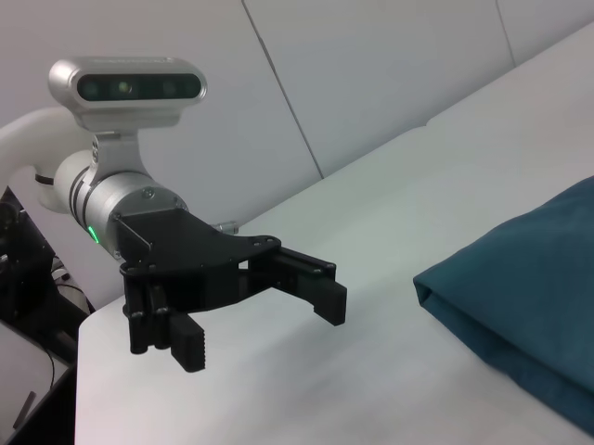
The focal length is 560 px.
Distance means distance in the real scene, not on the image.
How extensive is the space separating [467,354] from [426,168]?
38.3 centimetres

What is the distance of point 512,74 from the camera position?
0.929m

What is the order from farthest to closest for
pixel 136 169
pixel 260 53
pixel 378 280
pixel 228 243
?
pixel 260 53
pixel 378 280
pixel 136 169
pixel 228 243

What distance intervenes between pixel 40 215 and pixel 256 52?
38.6 centimetres

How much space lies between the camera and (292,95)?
0.864 meters

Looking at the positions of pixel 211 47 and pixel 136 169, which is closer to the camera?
pixel 136 169

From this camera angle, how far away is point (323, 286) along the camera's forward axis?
313 millimetres

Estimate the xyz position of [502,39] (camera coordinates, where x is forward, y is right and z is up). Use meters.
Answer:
(0.955, 0.337, 0.312)

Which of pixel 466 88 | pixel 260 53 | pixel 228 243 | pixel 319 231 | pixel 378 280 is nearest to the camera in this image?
pixel 228 243

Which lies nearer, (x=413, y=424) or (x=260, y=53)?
(x=413, y=424)

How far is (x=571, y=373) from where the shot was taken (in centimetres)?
33.3

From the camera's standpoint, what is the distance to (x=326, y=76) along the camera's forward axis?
0.873m

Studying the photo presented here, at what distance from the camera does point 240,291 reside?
12.74 inches

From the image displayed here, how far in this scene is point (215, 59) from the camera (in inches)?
31.85

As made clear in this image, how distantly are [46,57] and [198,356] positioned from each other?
0.622m

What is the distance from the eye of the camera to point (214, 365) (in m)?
0.544

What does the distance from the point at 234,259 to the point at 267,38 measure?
1.936ft

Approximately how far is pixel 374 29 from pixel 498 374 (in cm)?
64.3

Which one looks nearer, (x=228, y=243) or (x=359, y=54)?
(x=228, y=243)

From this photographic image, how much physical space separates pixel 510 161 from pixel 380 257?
0.200m

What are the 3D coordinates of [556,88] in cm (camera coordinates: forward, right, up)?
(78.8, 35.2, 18.9)

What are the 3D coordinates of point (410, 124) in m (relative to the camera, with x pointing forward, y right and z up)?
(0.941, 0.181, 0.167)

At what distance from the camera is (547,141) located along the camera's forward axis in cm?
65.4
